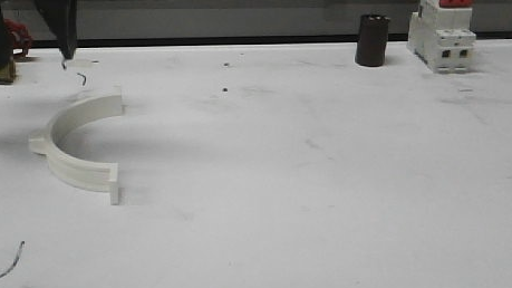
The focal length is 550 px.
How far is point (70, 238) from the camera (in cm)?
35.2
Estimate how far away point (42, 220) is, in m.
0.368
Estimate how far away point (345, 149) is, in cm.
44.5
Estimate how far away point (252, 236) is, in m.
0.350
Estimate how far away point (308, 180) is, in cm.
40.6
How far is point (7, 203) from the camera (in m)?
0.387
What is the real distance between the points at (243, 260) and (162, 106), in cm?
21.6
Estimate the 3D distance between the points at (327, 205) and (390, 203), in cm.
4.4
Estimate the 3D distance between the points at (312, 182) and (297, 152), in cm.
4.0
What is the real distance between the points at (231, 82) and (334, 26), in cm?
17.2
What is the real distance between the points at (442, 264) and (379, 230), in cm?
4.1
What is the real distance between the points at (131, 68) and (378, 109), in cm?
26.2
